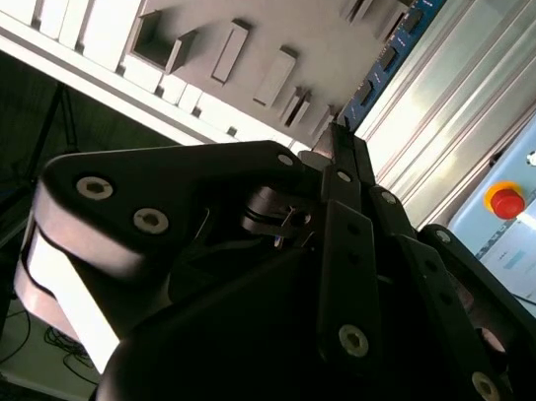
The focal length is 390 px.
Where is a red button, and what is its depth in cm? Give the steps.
Pixel: (507, 202)
Opposite edges: (496, 193), (517, 214)
Size in the image = √((517 - 496)² + (214 - 193)²) = 30 px
Physical size ≈ 2.8 cm
Distance from the camera = focal length × physical size / size in the image = 390 × 2.8 / 30 = 36.4 cm
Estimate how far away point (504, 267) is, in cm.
43.5
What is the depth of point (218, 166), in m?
0.096
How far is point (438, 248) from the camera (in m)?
0.118
